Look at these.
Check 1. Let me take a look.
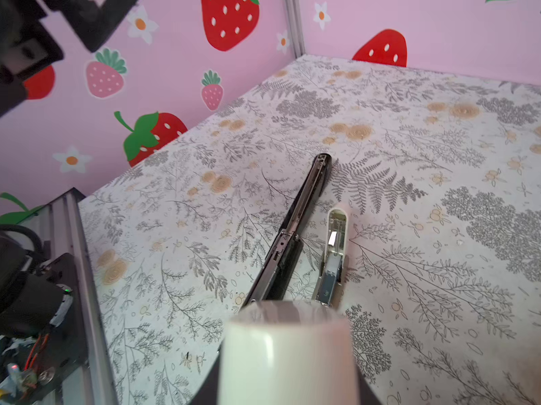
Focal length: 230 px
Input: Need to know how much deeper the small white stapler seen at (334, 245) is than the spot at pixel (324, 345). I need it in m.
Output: 0.179 meters.
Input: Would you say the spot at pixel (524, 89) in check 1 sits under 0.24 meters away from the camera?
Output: No.
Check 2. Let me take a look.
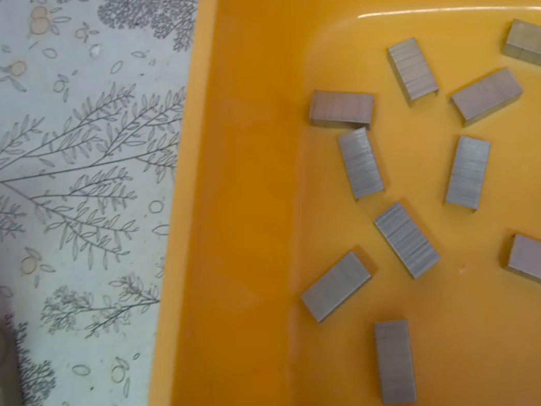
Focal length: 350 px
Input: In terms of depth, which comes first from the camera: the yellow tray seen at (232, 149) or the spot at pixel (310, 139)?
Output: The yellow tray seen at (232, 149).
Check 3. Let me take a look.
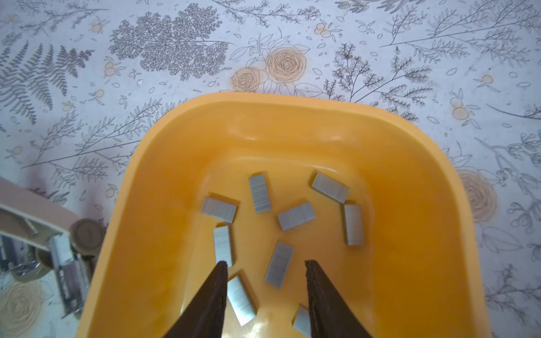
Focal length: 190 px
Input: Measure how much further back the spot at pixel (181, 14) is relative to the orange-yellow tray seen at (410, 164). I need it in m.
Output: 0.104 meters.
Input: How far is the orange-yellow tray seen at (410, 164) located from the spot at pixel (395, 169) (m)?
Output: 0.012 meters.
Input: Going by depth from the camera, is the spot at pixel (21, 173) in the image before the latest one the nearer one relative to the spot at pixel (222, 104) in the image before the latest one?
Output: No.
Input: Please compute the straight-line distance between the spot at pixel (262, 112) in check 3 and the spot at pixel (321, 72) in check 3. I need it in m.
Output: 0.104 meters.
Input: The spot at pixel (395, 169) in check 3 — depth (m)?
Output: 0.113 meters.
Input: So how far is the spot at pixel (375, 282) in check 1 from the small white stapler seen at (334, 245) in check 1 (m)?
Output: 0.059 meters.
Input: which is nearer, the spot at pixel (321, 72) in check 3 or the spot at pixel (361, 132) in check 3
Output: The spot at pixel (361, 132) in check 3.
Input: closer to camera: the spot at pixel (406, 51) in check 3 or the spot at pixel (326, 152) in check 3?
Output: The spot at pixel (326, 152) in check 3.
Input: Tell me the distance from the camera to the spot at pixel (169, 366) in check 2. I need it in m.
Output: 0.081 meters.
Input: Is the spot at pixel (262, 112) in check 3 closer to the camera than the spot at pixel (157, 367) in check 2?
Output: No.
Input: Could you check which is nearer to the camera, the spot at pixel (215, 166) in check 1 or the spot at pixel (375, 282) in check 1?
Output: The spot at pixel (375, 282) in check 1.
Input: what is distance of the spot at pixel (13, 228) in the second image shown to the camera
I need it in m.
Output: 0.189 meters.
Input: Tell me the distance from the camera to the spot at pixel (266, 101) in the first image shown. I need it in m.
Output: 0.570 meters.
